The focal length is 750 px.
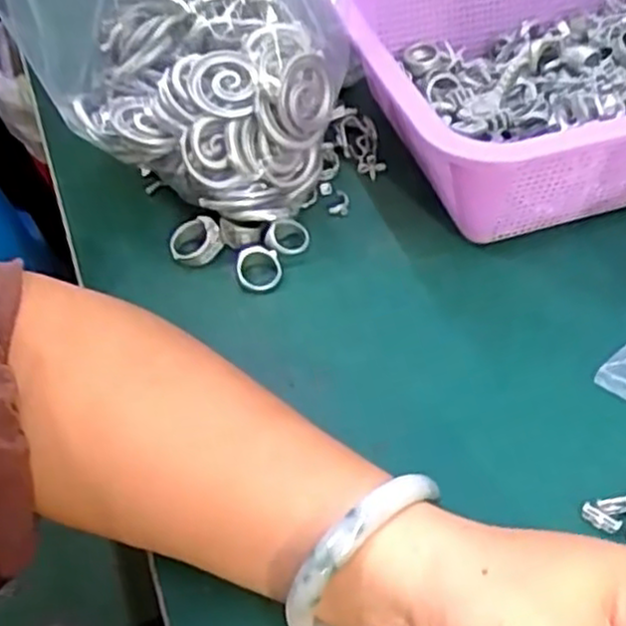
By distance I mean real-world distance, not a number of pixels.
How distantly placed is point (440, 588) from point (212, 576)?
104mm

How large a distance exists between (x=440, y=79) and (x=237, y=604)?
1.125ft

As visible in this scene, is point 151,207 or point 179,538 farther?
point 151,207

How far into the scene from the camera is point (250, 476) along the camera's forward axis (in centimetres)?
24.6

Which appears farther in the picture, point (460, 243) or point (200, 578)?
point (460, 243)

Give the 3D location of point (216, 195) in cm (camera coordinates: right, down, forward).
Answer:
(-5.0, -6.0, 41.2)

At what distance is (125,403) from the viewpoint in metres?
0.259

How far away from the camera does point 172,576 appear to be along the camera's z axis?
0.278m

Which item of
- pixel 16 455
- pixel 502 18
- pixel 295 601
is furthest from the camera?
pixel 502 18

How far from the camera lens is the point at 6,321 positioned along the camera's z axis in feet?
0.936

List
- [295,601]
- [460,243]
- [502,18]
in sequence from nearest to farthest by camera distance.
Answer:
[295,601]
[460,243]
[502,18]

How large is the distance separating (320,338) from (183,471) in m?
0.145

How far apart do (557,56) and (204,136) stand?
0.231m

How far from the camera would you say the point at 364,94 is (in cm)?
51.6

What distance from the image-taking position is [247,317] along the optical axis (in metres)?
0.392

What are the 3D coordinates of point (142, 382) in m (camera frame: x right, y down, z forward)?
(-0.060, 0.025, 0.266)

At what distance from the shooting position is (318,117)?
40.6 centimetres

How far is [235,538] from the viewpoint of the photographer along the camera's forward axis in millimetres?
242

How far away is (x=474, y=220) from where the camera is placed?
0.389 metres

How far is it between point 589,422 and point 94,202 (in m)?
0.302

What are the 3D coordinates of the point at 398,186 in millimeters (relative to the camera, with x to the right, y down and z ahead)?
(52, -73, 456)

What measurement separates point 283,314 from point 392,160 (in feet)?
0.436
